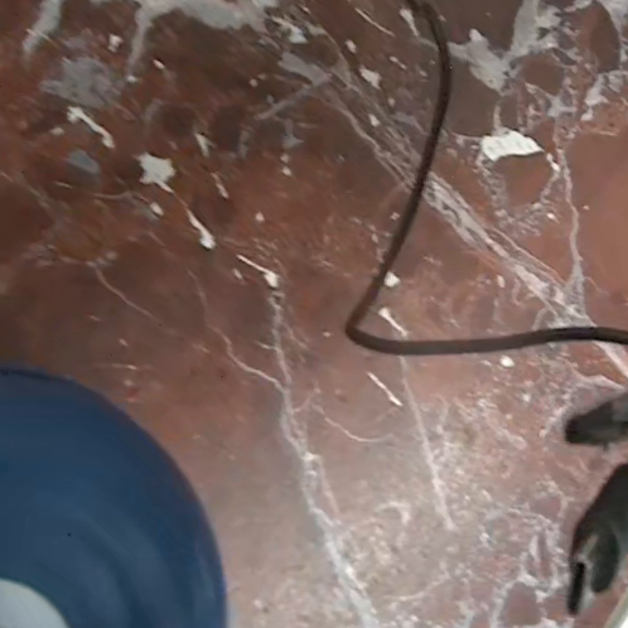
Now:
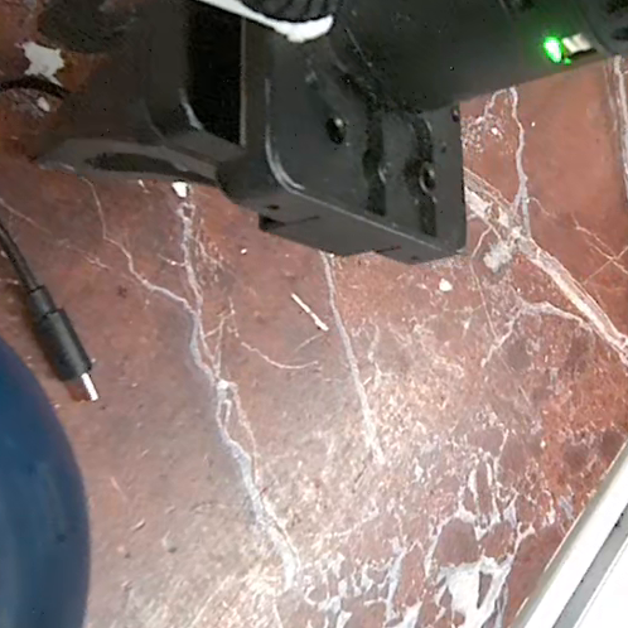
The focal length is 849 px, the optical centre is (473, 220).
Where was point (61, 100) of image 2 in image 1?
[171, 204]
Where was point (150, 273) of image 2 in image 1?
[246, 356]
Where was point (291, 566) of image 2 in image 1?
[370, 626]
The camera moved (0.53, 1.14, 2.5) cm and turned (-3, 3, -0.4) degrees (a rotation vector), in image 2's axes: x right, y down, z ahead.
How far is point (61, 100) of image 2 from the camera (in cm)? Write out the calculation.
Same point in image 1: (171, 204)
Lens distortion: small, but non-square pixels can throw off triangulation
Depth by eye ≈ 22.7 cm
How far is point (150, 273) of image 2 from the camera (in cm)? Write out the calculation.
Same point in image 1: (246, 356)
Lens distortion: small, but non-square pixels can throw off triangulation
Depth by eye ≈ 23.4 cm
